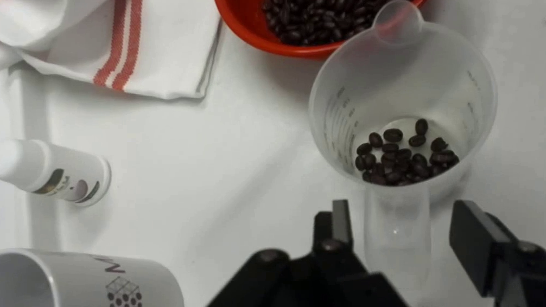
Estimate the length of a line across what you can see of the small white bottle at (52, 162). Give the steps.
Physical size ≈ 3.7 cm
Endpoints: (43, 195), (57, 145)
Apparent size = sqrt((57 - 43)^2 + (195 - 145)^2) = 52 px
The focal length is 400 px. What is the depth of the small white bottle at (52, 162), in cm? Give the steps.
Distance = focal length * physical size / apparent size = 400 * 3.7 / 52 = 28.5 cm
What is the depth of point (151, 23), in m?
0.333
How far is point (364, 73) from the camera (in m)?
0.218
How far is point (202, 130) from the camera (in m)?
0.314
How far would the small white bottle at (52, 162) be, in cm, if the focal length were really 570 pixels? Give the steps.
Distance = focal length * physical size / apparent size = 570 * 3.7 / 52 = 40.6 cm
